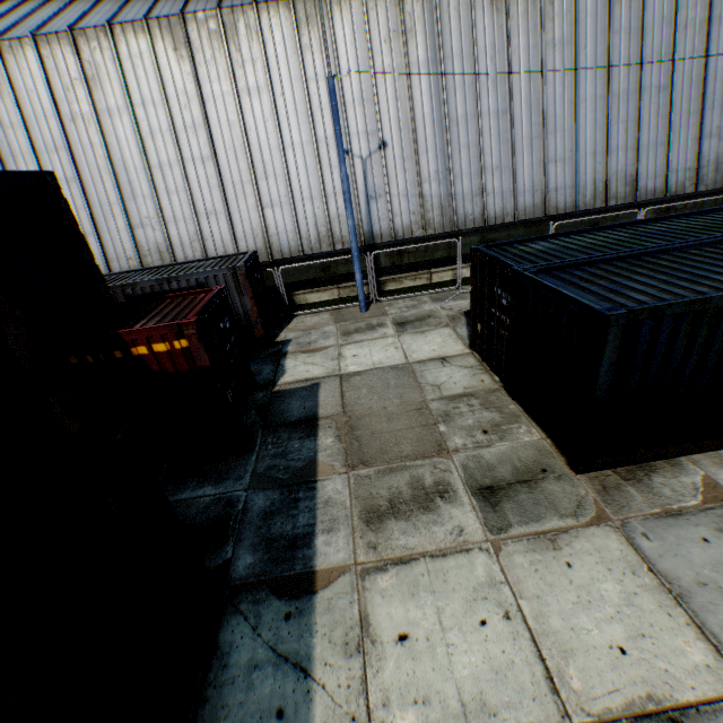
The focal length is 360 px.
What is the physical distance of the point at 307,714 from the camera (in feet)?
13.2

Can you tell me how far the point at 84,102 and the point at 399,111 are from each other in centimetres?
1299

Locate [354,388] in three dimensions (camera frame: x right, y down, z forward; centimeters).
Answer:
(-20, 72, 985)

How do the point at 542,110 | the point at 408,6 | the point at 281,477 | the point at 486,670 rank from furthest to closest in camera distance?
the point at 542,110, the point at 408,6, the point at 281,477, the point at 486,670

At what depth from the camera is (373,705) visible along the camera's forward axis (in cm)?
401

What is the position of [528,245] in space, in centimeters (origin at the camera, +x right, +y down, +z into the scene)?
(424, -295, 920)

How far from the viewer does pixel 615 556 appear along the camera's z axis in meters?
5.05

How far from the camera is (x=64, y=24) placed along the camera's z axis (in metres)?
14.9

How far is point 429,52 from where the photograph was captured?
593 inches

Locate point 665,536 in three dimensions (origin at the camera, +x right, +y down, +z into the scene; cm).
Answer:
(438, 251, 520)

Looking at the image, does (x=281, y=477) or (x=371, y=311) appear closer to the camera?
(x=281, y=477)

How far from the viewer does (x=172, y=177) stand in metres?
15.7

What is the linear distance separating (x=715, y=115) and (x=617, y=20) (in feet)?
20.6

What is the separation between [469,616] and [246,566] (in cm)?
335

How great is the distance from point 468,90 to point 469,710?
19555 millimetres

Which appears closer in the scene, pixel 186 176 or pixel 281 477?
pixel 281 477

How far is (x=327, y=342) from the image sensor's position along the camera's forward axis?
12703mm

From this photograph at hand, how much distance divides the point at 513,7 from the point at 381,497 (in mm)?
19833

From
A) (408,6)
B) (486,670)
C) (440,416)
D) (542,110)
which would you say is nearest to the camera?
(486,670)

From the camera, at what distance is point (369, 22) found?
1468 cm

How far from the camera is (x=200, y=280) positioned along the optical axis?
11797mm

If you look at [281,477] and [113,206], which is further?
[113,206]

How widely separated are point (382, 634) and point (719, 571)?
4457mm
